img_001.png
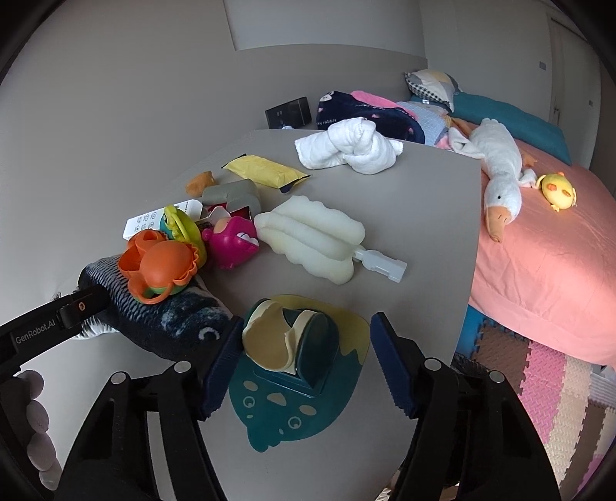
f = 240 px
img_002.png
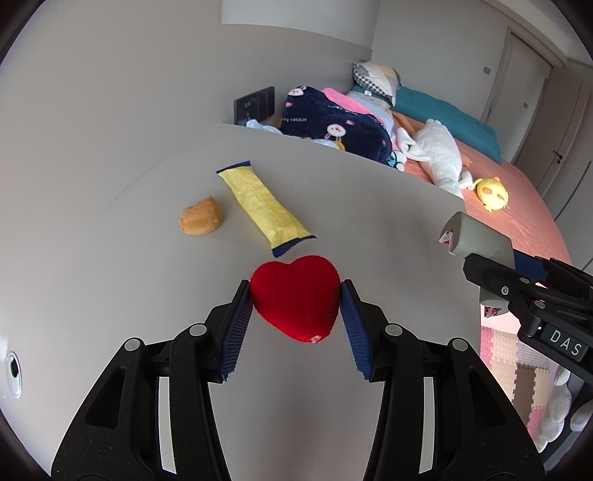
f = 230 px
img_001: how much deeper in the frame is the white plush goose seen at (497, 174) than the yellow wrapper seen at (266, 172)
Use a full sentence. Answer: The depth of the white plush goose seen at (497, 174) exceeds that of the yellow wrapper seen at (266, 172) by 31.5 cm.
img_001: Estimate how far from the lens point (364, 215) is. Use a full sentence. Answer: By my estimate, point (364, 215) is 22.0 cm from the camera.
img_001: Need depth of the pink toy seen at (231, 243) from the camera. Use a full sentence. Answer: The range from the camera to the pink toy seen at (231, 243) is 17.0 cm.
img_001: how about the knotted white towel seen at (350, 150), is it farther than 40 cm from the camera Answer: no
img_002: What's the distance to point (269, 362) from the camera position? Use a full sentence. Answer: By my estimate, point (269, 362) is 15.3 cm from the camera.
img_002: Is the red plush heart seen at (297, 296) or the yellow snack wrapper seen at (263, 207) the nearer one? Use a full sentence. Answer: Of the red plush heart seen at (297, 296) and the yellow snack wrapper seen at (263, 207), the shallower in depth is the red plush heart.
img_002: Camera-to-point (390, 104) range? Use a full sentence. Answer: By my estimate, point (390, 104) is 141.6 cm from the camera.
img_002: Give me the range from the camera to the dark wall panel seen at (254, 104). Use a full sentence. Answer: The estimated depth of the dark wall panel seen at (254, 104) from the camera is 48.3 cm.
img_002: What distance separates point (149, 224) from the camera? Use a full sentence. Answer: The scene depth at point (149, 224) is 22.8 cm.
